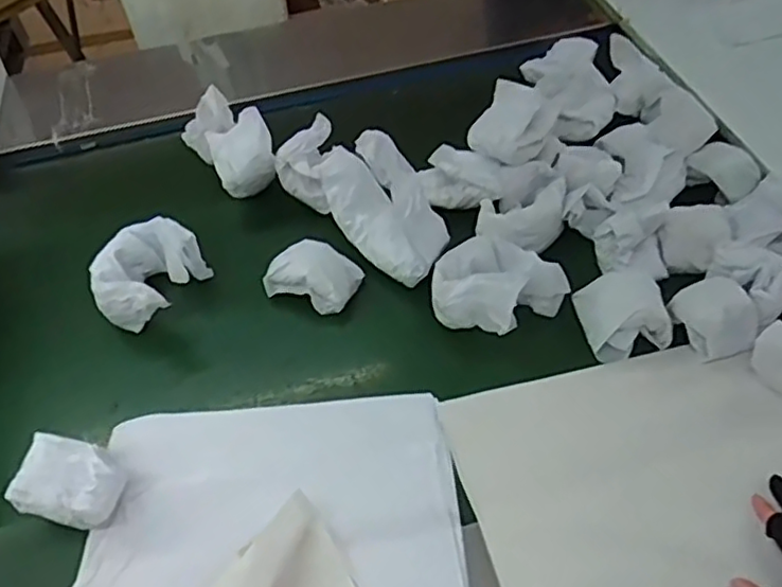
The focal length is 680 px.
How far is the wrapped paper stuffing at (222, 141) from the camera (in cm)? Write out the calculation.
Edges: (199, 100), (271, 182)
Real size ≈ 14.9 cm
Size in pixels = √((271 − 199)² + (182 − 100)²) = 109 px
Depth = focal length × real size ÷ size in pixels = 680 × 14.9 ÷ 109 = 93.0 cm
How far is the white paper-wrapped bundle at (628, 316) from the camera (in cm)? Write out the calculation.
Edges: (601, 275), (629, 355)
Real size ≈ 9.5 cm
Size in pixels = √((629 − 601)² + (355 − 275)²) = 85 px
Depth = focal length × real size ÷ size in pixels = 680 × 9.5 ÷ 85 = 76.0 cm
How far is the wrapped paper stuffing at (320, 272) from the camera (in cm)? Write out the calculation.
Edges: (271, 261), (357, 289)
Real size ≈ 11.1 cm
Size in pixels = √((357 − 271)² + (289 − 261)²) = 90 px
Depth = focal length × real size ÷ size in pixels = 680 × 11.1 ÷ 90 = 83.9 cm
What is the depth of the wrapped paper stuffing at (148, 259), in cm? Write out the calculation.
Edges: (96, 306), (193, 233)
Real size ≈ 14.9 cm
Size in pixels = √((193 − 96)² + (306 − 233)²) = 121 px
Depth = focal length × real size ÷ size in pixels = 680 × 14.9 ÷ 121 = 83.7 cm
